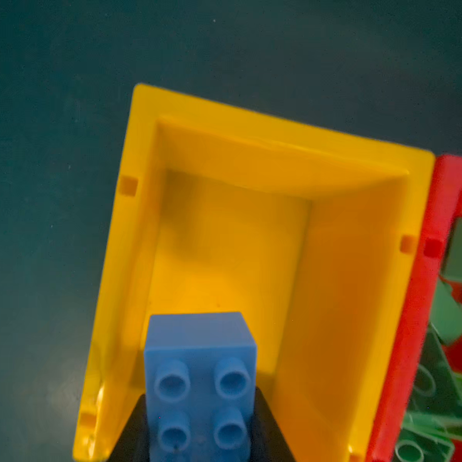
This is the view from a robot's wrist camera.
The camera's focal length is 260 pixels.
### Tap the green lego at pixel <419, 446> on its side farthest from the blue brick at pixel <201, 349>. Does it scoot right or left as the camera sees it?
1: right 2: left
2

### Seen from the camera, does reaching the blue brick at pixel <201, 349> from its right put the hand between the green lego at pixel <419, 446> and the blue brick at pixel <201, 349>?
1: no 2: yes
2

